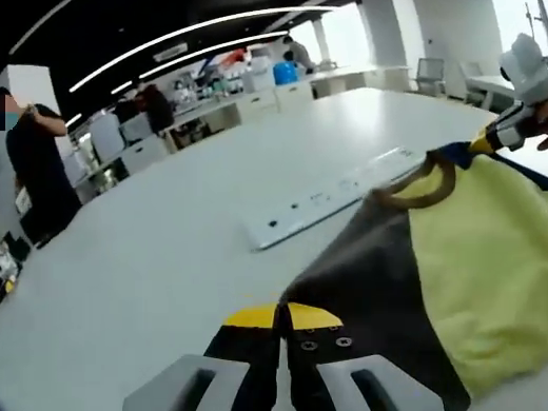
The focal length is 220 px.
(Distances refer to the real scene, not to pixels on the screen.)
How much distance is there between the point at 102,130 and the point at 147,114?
471 millimetres

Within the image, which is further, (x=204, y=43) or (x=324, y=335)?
(x=204, y=43)

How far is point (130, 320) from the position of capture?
0.587 feet

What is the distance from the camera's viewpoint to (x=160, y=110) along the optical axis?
1.710 m

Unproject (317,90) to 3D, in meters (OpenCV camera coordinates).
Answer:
(0.550, -1.477, 2.552)

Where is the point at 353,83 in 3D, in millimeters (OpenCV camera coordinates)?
(974, -1515, 2352)

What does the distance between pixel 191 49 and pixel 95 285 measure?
6.316 meters

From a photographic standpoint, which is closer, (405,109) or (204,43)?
(405,109)

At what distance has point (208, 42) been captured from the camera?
4.599 metres

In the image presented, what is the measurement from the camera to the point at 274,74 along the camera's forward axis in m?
2.048

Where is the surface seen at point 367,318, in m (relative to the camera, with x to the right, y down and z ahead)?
(0.062, 0.075, 0.125)

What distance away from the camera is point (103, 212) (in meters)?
0.486

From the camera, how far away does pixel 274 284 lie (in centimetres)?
18.2

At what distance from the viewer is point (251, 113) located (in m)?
1.985

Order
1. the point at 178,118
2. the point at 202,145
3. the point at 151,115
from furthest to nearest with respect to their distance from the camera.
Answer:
1. the point at 178,118
2. the point at 151,115
3. the point at 202,145

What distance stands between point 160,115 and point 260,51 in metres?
3.702

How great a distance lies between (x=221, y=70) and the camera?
15.803 feet

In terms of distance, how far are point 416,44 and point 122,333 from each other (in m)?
4.502

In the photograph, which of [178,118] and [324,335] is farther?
[178,118]

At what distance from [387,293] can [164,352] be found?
185mm

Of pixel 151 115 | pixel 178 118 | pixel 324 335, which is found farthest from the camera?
pixel 178 118

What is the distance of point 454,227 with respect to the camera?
155 mm

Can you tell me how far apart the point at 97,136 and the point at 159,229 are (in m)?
2.007
